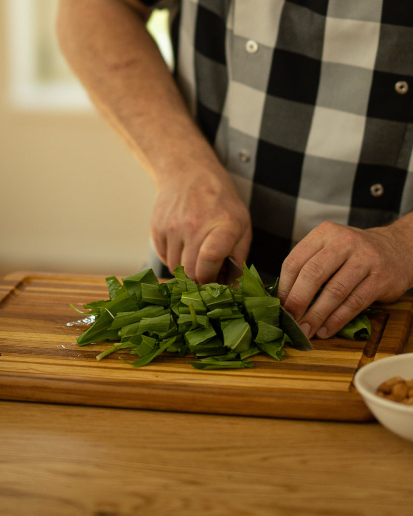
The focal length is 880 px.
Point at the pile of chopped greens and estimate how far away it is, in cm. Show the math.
Position in the image: (191, 319)
Edges: (71, 305), (368, 327)
Size in the image = √((368 - 71)² + (327 - 305)²) = 298 px
Physical size ≈ 30.8 cm
Depth = focal length · physical size / size in the image = 880 · 30.8 / 298 = 91.0 cm
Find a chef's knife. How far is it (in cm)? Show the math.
Position in the image: (284, 314)
Edges: (225, 260), (310, 349)
Size in the image = √((310 - 225)² + (349 - 260)²) = 123 px
Physical size ≈ 12.7 cm
Depth = focal length · physical size / size in the image = 880 · 12.7 / 123 = 90.9 cm
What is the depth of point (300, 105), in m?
1.113
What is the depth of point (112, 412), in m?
0.828
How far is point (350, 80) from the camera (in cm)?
107.2
